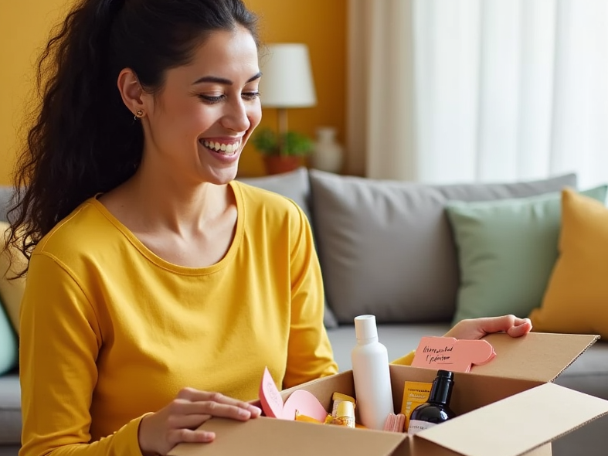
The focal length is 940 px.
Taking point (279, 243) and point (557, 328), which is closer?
point (279, 243)

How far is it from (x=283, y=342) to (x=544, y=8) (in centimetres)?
246

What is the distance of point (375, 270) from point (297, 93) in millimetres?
1376

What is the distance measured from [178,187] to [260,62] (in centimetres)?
31

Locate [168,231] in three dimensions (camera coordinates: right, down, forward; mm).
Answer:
(-189, 5, 1305)

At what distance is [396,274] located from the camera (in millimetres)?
2973

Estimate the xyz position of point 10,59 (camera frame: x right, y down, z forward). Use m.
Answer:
(-1.34, -0.77, 4.26)

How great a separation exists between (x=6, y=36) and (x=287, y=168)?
1.42 m

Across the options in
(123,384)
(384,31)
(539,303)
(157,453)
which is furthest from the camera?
(384,31)

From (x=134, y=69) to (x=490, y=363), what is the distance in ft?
2.04

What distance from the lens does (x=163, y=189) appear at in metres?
1.32

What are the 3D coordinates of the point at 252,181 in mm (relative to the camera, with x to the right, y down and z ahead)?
(-175, -158, 3154)

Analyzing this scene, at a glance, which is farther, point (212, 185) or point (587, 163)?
point (587, 163)

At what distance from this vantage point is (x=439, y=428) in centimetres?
79

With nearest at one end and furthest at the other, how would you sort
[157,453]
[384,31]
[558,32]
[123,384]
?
[157,453] < [123,384] < [558,32] < [384,31]

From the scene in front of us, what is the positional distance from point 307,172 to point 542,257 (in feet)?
2.77

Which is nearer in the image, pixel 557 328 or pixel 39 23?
pixel 557 328

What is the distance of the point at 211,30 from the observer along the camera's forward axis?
1.23 metres

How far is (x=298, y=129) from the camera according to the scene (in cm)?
461

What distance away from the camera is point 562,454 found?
8.21 feet

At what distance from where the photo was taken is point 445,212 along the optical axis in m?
3.06

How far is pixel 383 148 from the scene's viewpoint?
4209 mm

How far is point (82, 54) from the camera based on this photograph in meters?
1.31
